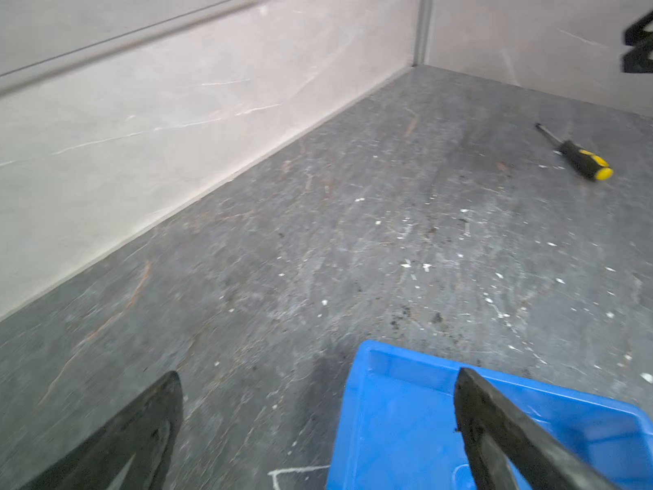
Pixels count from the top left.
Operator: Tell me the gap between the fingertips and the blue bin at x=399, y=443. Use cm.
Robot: ~20.1 centimetres
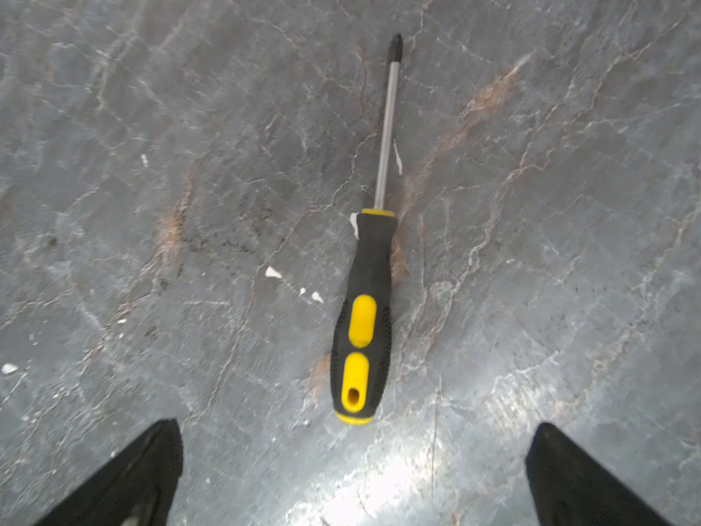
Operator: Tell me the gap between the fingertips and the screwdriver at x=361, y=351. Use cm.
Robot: ~5.1 centimetres
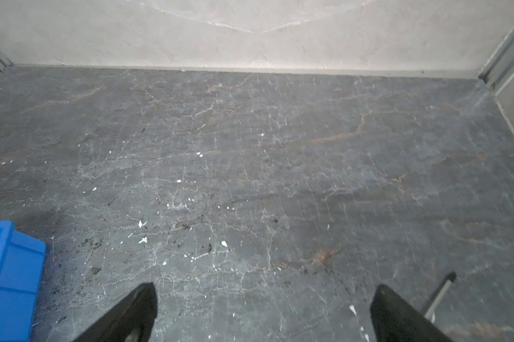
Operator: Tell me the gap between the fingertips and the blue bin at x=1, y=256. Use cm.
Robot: ~32.5 centimetres
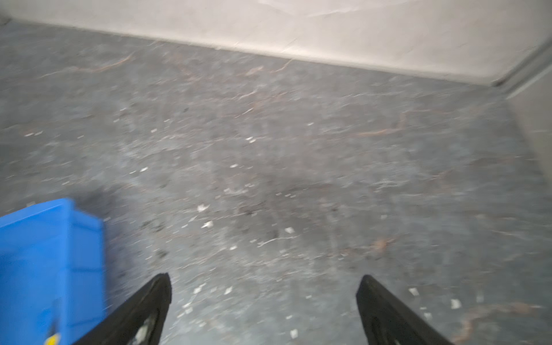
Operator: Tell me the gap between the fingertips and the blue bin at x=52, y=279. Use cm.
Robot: ~29.7 centimetres
